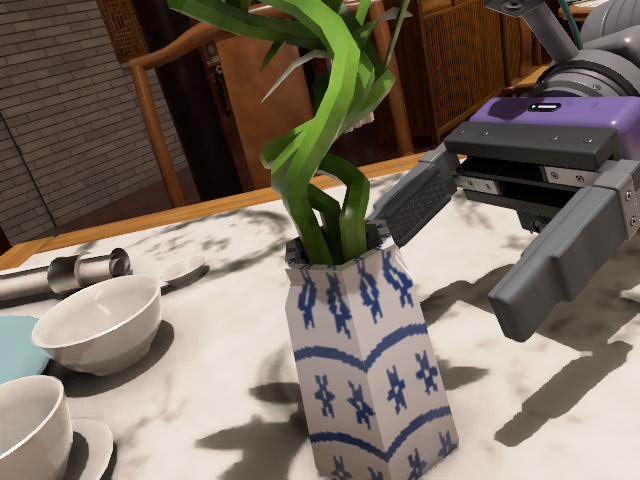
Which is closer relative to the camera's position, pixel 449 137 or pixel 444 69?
pixel 449 137

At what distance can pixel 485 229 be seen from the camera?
0.444 meters

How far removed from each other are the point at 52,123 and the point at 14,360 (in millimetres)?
3724

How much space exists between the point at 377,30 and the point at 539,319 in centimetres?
84.2

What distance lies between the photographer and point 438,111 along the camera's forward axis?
3286 mm

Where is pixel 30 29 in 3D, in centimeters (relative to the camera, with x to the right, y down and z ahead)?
(-198.9, -144.7, 343.1)

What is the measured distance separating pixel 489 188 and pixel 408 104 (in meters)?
3.174

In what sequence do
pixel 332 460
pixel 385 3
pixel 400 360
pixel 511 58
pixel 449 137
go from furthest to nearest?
pixel 511 58 > pixel 385 3 > pixel 449 137 > pixel 332 460 > pixel 400 360

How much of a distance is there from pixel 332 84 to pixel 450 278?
249 millimetres

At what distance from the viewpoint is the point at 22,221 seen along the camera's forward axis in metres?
3.530

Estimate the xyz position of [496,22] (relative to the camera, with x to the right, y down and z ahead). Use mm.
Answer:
(1367, -1684, 3866)

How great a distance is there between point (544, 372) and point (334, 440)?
0.126 m

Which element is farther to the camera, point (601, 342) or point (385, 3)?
point (385, 3)

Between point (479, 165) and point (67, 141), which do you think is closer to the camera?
point (479, 165)

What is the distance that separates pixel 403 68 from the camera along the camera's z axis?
3.219 metres

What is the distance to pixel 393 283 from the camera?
206 mm

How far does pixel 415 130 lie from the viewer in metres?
3.373

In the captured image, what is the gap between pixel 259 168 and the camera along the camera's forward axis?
1006mm

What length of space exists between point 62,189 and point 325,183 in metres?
3.583

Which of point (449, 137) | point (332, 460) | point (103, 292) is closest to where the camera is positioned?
point (332, 460)

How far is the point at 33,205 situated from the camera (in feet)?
11.731

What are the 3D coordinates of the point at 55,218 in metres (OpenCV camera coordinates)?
(-1.944, -0.158, 3.670)

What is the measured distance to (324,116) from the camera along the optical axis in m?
0.169
